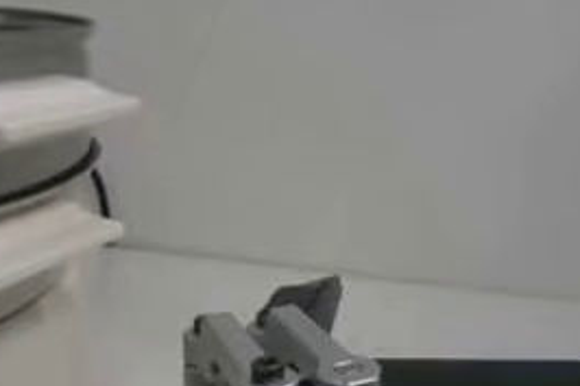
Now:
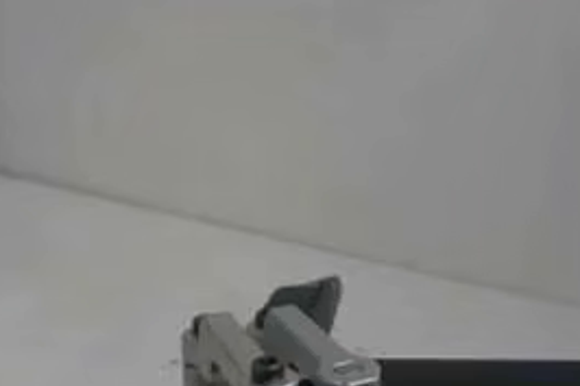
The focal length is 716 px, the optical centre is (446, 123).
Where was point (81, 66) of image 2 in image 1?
[189, 143]
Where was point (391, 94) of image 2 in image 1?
[471, 135]
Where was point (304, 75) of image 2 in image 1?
[389, 127]
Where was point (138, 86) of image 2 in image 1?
[241, 154]
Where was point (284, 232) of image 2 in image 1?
[387, 271]
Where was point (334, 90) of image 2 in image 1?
[418, 137]
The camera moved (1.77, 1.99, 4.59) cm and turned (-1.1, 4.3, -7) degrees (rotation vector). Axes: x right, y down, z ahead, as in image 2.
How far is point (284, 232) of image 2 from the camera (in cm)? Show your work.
In image 1: (387, 271)
Lens distortion: small
With the camera's turn undone = (387, 271) rotated by (1.1, -4.3, 7) degrees = (316, 247)
Parallax in x = 316 - 284 = 32 px
Pixels from centre = 316 - 446 = -130 px
Depth = (focal length × move right - pixels from centre × move ahead) / parallax = (716 × 1.77 - (-130) × 4.59) / 32 = (1267.32 - (-596.7)) / 32 = 1864.02 / 32 = 58.3 cm
